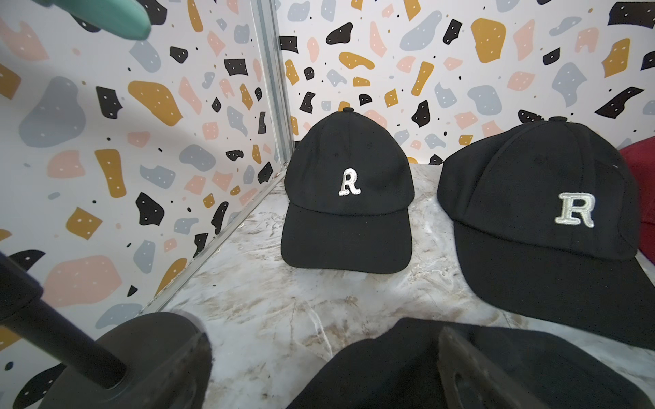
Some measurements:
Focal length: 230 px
**Question:** What's the camera depth reading for the black cap at 349,185 in cm? Reply in plain English.
**Answer:** Around 28.2 centimeters.

**Question:** to reach the black cap at 349,185 do the jaws go right?
**Answer:** yes

